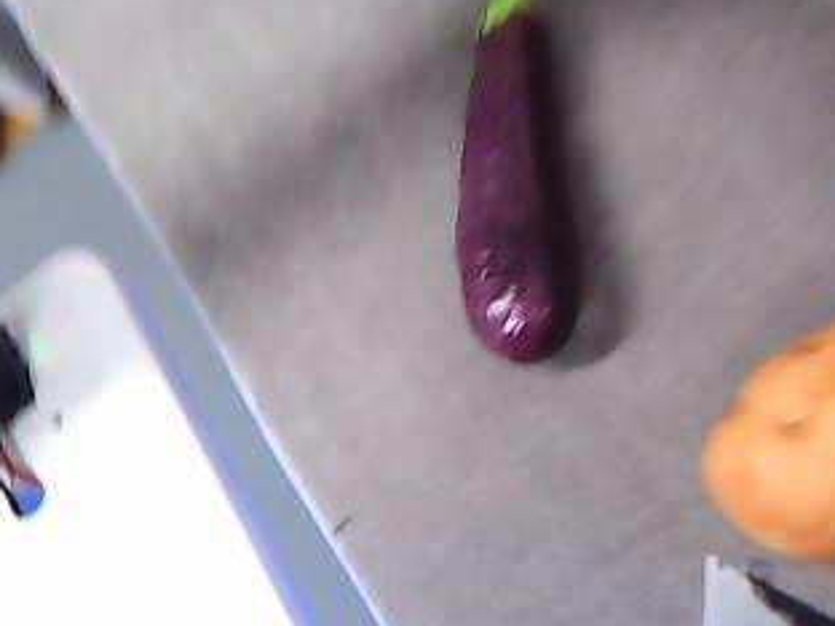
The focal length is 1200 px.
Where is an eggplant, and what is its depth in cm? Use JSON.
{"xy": [517, 298], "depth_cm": 42.1}
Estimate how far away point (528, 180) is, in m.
0.439
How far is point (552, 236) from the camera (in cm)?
43.1
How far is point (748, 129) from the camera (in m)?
0.440
